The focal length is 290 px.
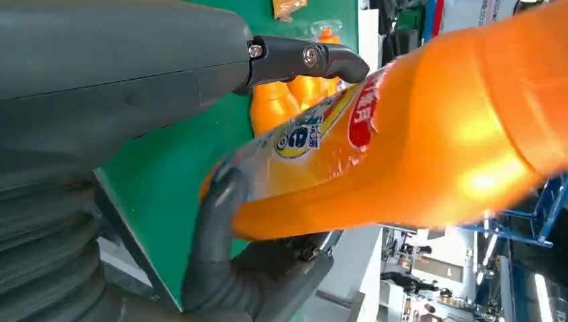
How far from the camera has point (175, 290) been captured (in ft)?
1.221

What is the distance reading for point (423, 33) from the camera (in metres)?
2.110

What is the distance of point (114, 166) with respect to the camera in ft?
0.903

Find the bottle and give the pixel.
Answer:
(415,148)

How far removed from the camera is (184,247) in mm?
373

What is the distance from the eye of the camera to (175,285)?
1.217ft
